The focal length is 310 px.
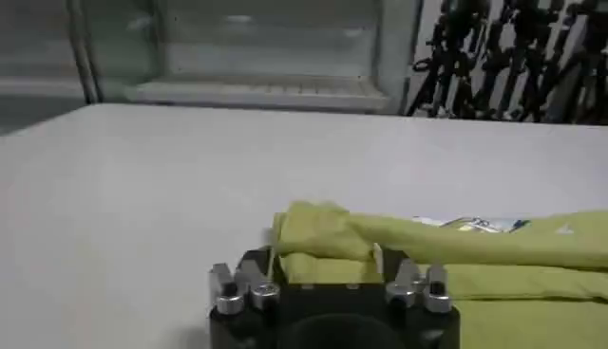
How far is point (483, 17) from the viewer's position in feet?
3.192

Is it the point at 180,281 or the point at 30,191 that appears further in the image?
the point at 30,191

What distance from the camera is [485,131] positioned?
56.8 cm

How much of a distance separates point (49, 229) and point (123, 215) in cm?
5.5

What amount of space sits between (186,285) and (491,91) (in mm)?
1319

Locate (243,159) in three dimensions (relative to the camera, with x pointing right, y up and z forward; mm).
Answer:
(-80, 24, 409)

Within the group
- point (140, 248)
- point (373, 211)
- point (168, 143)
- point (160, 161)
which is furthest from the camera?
point (168, 143)

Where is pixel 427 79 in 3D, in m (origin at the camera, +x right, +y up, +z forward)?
(0.491, 0.400, 1.256)

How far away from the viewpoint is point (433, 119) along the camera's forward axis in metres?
0.616

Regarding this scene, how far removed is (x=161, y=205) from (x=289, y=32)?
119.9 cm

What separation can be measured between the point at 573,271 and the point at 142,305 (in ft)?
0.986

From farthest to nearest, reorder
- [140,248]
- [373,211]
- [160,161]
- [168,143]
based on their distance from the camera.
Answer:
[168,143] → [160,161] → [373,211] → [140,248]

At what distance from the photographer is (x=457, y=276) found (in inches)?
8.42

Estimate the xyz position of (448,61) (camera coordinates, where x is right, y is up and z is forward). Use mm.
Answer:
(521, 425, 1128)

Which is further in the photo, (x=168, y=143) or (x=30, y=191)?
(x=168, y=143)

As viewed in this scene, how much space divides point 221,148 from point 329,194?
0.186 metres

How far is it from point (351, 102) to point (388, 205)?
2.604 ft

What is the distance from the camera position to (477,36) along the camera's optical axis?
98.2 centimetres

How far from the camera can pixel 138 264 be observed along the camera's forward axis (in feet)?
0.752

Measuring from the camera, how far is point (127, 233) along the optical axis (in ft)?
0.858

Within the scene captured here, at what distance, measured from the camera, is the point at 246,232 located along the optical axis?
27.0 centimetres

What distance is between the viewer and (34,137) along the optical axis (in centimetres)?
45.0

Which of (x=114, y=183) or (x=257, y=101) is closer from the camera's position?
(x=114, y=183)
